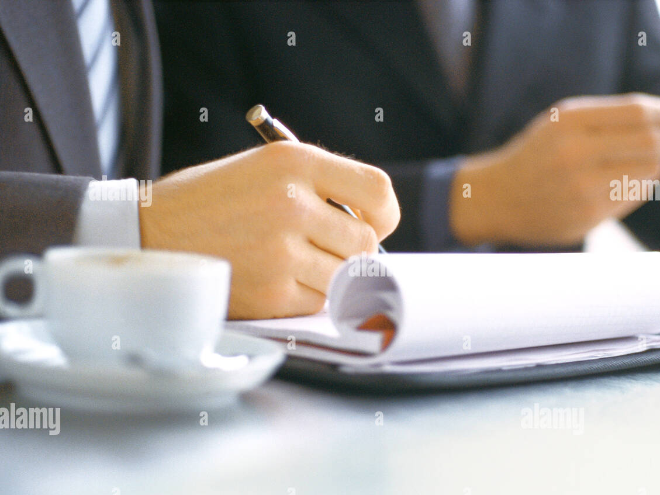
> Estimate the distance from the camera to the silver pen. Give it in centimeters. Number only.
59.6
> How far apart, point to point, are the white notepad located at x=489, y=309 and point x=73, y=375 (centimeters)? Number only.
17.9
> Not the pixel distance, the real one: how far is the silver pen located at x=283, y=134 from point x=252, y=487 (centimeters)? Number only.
27.8
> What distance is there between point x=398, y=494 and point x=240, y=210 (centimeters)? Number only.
23.7
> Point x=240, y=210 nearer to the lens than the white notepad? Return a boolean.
false
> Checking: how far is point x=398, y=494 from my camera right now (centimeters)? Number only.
36.7
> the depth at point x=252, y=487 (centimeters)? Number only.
36.9
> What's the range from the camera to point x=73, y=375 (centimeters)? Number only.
39.9
